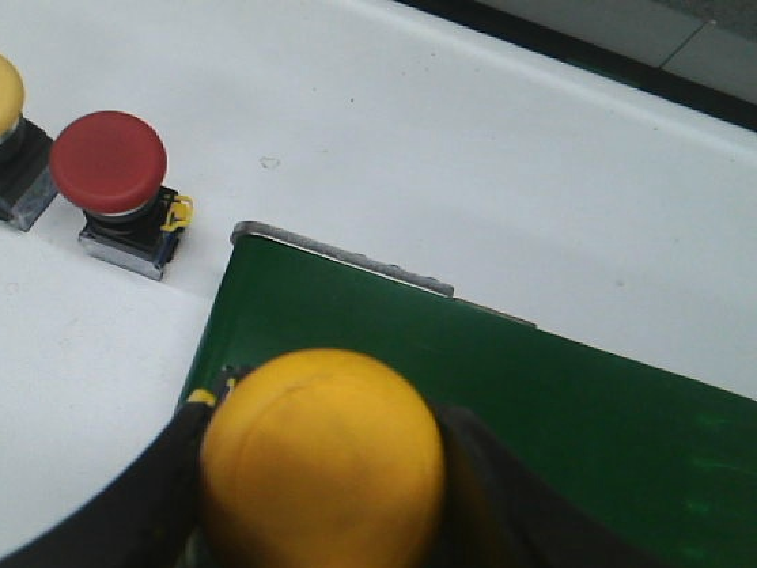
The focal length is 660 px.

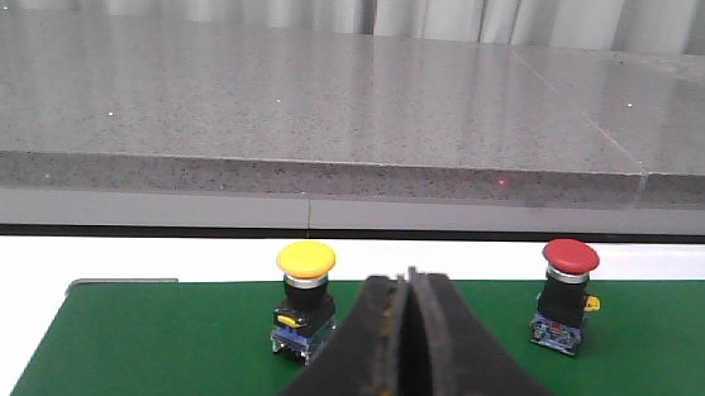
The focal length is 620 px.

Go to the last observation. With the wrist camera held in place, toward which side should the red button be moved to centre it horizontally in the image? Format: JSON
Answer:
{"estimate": "left"}
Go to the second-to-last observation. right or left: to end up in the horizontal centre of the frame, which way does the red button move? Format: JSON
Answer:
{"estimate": "right"}
